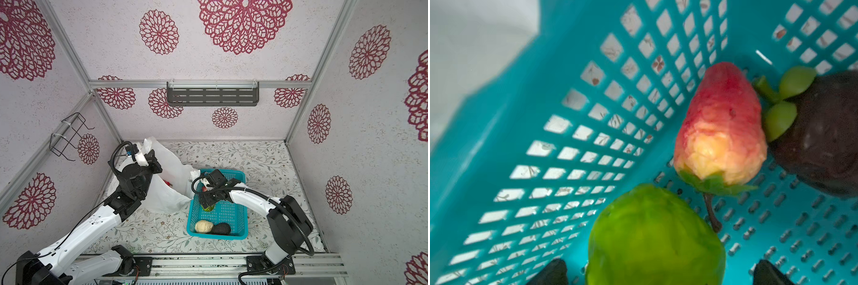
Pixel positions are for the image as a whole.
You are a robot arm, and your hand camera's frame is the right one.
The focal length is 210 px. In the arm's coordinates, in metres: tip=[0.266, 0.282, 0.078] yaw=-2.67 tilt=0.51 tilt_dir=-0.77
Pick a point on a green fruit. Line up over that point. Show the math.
Green fruit: pixel (649, 230)
Where the gripper would land: (659, 271)
Error right in the picture: about -0.003 m
Error up in the picture: about 0.020 m
Picture right, in the arm's axes = (cos(yaw), sin(yaw)) = (cos(-2.67), sin(-2.67)) = (-0.891, -0.454)
Picture up, in the arm's axes = (-sin(yaw), cos(yaw)) = (0.454, -0.891)
Move = error right * picture right + error up * picture up = -0.003 * (-0.891, -0.454) + 0.020 * (0.454, -0.891) = (0.012, -0.016) m
Target = tip + move = (0.266, 0.282) + (0.012, -0.016) = (0.278, 0.266) m
Distance to move = sqrt(0.012^2 + (-0.016)^2) = 0.02000 m
Lined up before the move (within 0.02 m)? 0.02000 >= 0.02, so no
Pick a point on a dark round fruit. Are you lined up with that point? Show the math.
Dark round fruit: pixel (846, 135)
Where the gripper would land: (659, 271)
Error right in the picture: about 0.079 m
Error up in the picture: about 0.058 m
Picture right, in the arm's axes = (cos(yaw), sin(yaw)) = (cos(-2.67), sin(-2.67)) = (-0.891, -0.454)
Picture up, in the arm's axes = (-sin(yaw), cos(yaw)) = (0.454, -0.891)
Move = error right * picture right + error up * picture up = 0.079 * (-0.891, -0.454) + 0.058 * (0.454, -0.891) = (-0.044, -0.088) m
Target = tip + move = (0.266, 0.282) + (-0.044, -0.088) = (0.222, 0.194) m
Distance to move = sqrt((-0.044)^2 + (-0.088)^2) = 0.098 m
Lined up (within 0.02 m)? 0.098 >= 0.02, so no
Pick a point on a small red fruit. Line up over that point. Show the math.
Small red fruit: pixel (719, 125)
Where the gripper would land: (659, 271)
Error right in the picture: about 0.027 m
Error up in the picture: about 0.062 m
Picture right, in the arm's axes = (cos(yaw), sin(yaw)) = (cos(-2.67), sin(-2.67)) = (-0.891, -0.454)
Picture up, in the arm's axes = (-sin(yaw), cos(yaw)) = (0.454, -0.891)
Move = error right * picture right + error up * picture up = 0.027 * (-0.891, -0.454) + 0.062 * (0.454, -0.891) = (0.004, -0.068) m
Target = tip + move = (0.266, 0.282) + (0.004, -0.068) = (0.270, 0.214) m
Distance to move = sqrt(0.004^2 + (-0.068)^2) = 0.068 m
Lined up before the move (within 0.02 m)? 0.068 >= 0.02, so no
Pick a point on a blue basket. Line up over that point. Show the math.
Blue basket: pixel (496, 135)
Where the gripper would land: (659, 271)
Error right in the picture: about -0.039 m
Error up in the picture: about 0.055 m
Picture right, in the arm's axes = (cos(yaw), sin(yaw)) = (cos(-2.67), sin(-2.67)) = (-0.891, -0.454)
Picture up, in the arm's axes = (-sin(yaw), cos(yaw)) = (0.454, -0.891)
Move = error right * picture right + error up * picture up = -0.039 * (-0.891, -0.454) + 0.055 * (0.454, -0.891) = (0.060, -0.031) m
Target = tip + move = (0.266, 0.282) + (0.060, -0.031) = (0.326, 0.251) m
Distance to move = sqrt(0.060^2 + (-0.031)^2) = 0.068 m
Lined up before the move (within 0.02 m)? 0.068 >= 0.02, so no
